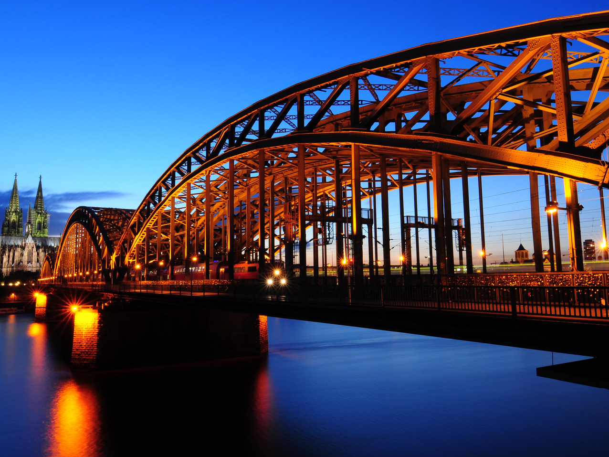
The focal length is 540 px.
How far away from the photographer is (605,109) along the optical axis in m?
17.0

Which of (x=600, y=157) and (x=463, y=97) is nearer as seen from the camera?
(x=600, y=157)

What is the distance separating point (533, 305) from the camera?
12853 millimetres

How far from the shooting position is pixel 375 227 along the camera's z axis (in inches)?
1626

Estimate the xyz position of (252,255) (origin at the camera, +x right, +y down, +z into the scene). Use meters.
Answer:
(-7.21, 3.67, 74.33)

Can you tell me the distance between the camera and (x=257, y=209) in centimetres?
6625

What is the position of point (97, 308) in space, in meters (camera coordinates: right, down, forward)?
(-17.06, 6.56, 44.67)

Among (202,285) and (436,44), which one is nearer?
(436,44)

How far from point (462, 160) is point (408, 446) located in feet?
58.6

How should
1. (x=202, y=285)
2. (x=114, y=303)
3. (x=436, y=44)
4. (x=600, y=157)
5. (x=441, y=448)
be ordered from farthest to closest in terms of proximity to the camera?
(x=114, y=303), (x=202, y=285), (x=441, y=448), (x=436, y=44), (x=600, y=157)

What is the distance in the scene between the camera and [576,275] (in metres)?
16.8

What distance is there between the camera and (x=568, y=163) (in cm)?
1619

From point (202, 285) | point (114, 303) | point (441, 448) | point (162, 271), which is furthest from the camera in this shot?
point (162, 271)

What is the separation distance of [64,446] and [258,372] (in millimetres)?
17959

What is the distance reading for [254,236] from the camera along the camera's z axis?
71.1 m

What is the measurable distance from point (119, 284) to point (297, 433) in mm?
25147

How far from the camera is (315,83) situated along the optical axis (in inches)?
1173

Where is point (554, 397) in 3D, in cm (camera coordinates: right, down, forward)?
(1616, 1090, 3464)

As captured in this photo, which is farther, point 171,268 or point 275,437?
point 171,268

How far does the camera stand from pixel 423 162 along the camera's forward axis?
133 ft

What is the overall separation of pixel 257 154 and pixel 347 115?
923 centimetres

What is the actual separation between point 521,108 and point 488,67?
5.26 meters

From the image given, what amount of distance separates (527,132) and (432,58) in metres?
6.31
